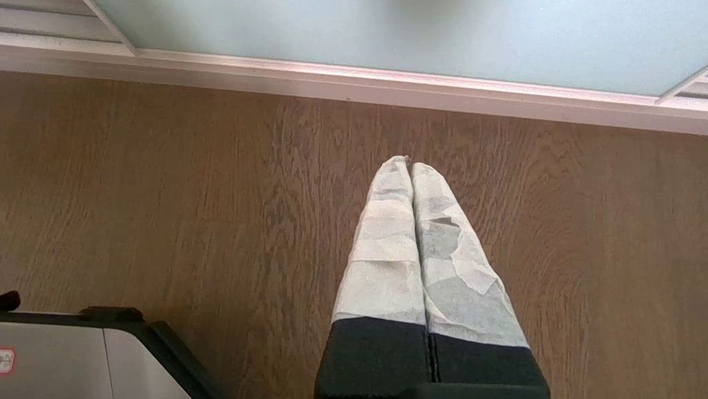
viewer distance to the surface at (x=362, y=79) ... 67 cm.
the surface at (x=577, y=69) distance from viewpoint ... 59 cm.
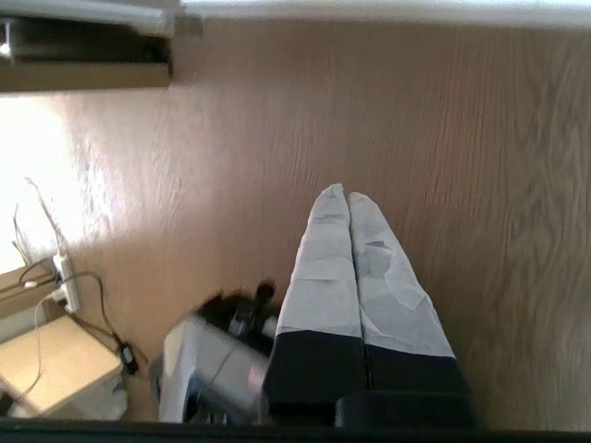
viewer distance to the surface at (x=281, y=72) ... 61 cm.
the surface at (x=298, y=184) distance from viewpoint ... 65 cm.
